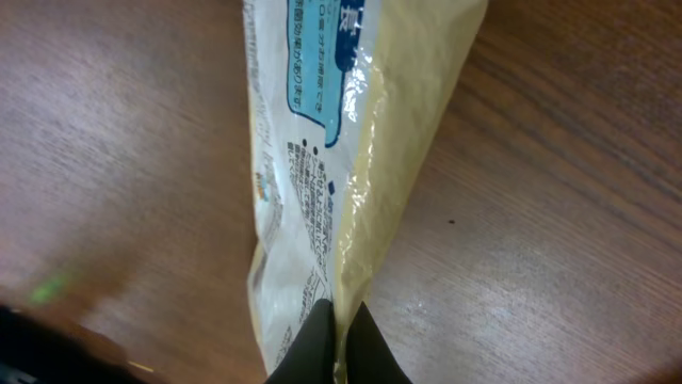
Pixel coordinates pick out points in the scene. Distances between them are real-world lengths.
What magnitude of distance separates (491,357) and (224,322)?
18.2 cm

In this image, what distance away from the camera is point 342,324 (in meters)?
0.078

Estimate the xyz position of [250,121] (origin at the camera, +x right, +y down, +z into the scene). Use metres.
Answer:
(-0.046, -0.037, 0.184)

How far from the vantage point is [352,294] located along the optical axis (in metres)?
0.078

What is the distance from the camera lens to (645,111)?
148 millimetres

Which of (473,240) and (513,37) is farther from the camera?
(473,240)

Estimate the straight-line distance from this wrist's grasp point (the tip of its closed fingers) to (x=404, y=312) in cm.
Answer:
13.3

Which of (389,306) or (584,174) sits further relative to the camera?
(389,306)

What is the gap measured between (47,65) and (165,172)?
0.285 feet

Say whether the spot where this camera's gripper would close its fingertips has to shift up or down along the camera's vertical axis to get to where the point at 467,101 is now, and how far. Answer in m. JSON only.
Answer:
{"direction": "up", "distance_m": 0.076}

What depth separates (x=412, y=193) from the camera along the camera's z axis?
0.603 ft

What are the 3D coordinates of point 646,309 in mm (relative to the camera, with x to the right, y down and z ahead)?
(165, 64, 184)

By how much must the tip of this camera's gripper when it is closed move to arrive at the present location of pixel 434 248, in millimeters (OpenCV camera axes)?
(54, -3, 99)

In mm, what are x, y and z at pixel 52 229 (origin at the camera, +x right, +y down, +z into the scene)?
(-203, 28, 244)

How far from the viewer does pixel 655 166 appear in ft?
0.512

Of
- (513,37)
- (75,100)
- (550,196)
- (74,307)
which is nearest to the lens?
(513,37)

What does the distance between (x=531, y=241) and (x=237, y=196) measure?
165mm

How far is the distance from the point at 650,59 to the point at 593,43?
0.024m

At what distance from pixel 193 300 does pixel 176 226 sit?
2.35 inches

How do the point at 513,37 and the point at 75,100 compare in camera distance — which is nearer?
the point at 513,37

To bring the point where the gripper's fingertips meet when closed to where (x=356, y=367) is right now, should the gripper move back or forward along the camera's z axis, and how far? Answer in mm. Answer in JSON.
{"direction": "back", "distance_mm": 34}

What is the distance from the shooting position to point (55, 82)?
0.198 meters

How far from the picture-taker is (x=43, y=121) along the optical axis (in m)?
0.210

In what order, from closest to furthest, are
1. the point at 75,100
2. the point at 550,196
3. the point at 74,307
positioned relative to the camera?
1. the point at 550,196
2. the point at 75,100
3. the point at 74,307

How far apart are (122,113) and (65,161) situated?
60mm

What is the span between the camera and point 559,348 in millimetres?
203

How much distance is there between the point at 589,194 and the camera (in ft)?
0.545
